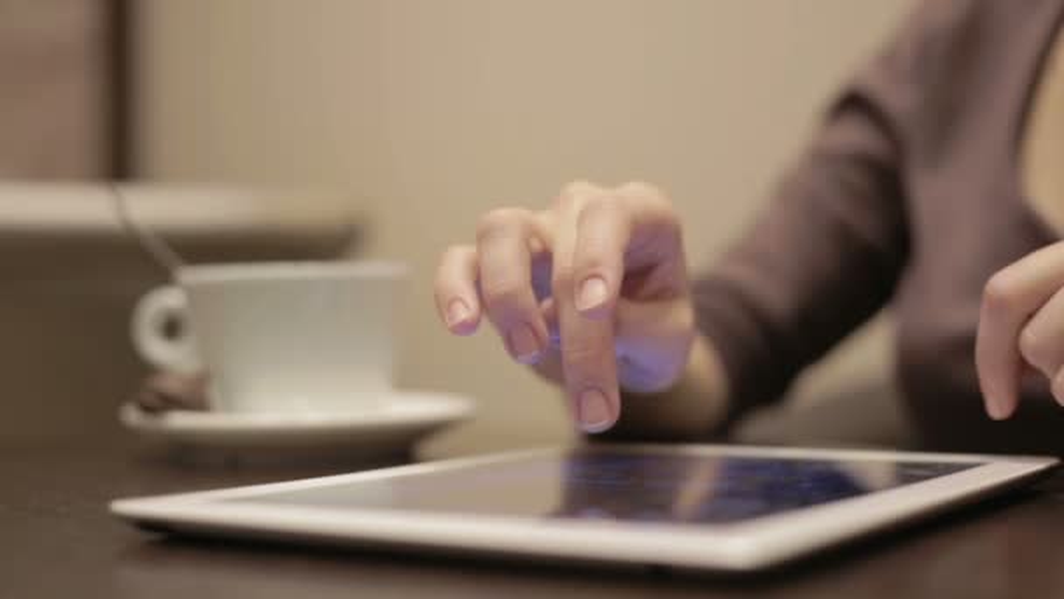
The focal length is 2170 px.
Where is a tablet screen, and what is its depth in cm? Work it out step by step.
Pixel: (623, 486)
Edge pixels: (240, 501), (975, 465)
Apparent size = √((975 − 240)² + (501 − 465)²) = 736 px
Physical size ≈ 23.4 cm
Distance = focal length × physical size ÷ apparent size = 2170 × 23.4 ÷ 736 = 69.0 cm
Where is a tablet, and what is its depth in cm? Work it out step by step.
Pixel: (601, 501)
Edge pixels: (111, 508), (1056, 459)
Apparent size = √((1056 − 111)² + (508 − 459)²) = 946 px
Physical size ≈ 28.2 cm
Distance = focal length × physical size ÷ apparent size = 2170 × 28.2 ÷ 946 = 64.7 cm
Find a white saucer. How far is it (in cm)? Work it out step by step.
Pixel: (305, 426)
Edge pixels: (126, 426), (469, 415)
Apparent size = √((469 − 126)² + (426 − 415)²) = 343 px
Physical size ≈ 14.5 cm
Distance = focal length × physical size ÷ apparent size = 2170 × 14.5 ÷ 343 = 91.7 cm
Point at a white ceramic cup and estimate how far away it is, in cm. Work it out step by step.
Pixel: (279, 331)
Edge pixels: (132, 328), (394, 338)
Apparent size = √((394 − 132)² + (338 − 328)²) = 262 px
Physical size ≈ 11.5 cm
Distance = focal length × physical size ÷ apparent size = 2170 × 11.5 ÷ 262 = 95.2 cm
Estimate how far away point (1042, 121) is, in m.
1.070
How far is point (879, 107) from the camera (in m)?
1.161
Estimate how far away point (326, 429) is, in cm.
89.9
